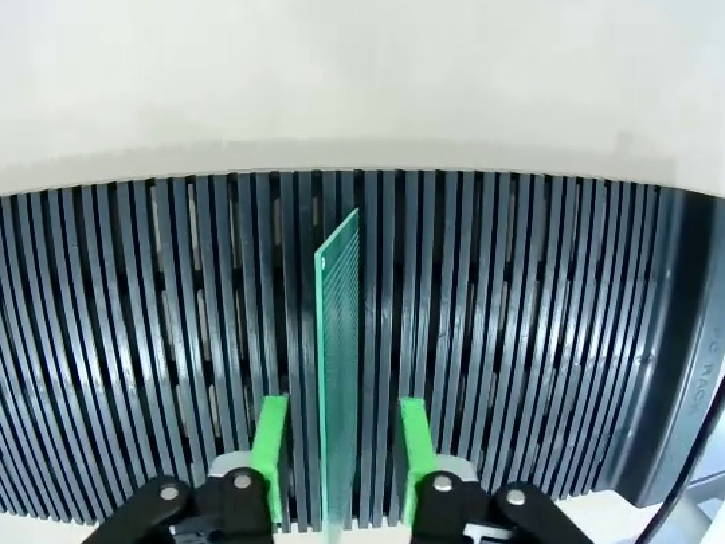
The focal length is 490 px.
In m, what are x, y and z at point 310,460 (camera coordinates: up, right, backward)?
(-0.088, -0.024, -0.211)

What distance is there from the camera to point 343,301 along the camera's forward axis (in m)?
0.16

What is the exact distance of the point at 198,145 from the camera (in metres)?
0.19

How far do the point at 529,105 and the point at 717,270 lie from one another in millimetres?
120

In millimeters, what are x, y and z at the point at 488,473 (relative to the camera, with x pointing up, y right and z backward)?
(-102, 65, -225)

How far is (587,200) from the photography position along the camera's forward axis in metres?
0.19

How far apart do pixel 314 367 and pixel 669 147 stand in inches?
8.40

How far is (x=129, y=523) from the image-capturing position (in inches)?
3.17

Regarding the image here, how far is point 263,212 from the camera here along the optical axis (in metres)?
0.18

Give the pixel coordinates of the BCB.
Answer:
(336, 308)

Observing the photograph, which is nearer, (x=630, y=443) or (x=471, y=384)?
(x=471, y=384)

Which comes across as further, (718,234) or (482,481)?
(482,481)

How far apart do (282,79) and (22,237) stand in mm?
127

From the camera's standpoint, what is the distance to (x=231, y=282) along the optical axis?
0.600 ft

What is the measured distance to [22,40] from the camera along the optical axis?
0.16 metres

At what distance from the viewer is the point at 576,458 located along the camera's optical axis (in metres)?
0.23

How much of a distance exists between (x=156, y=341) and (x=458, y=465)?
0.432 feet

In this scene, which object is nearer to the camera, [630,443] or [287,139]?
[287,139]
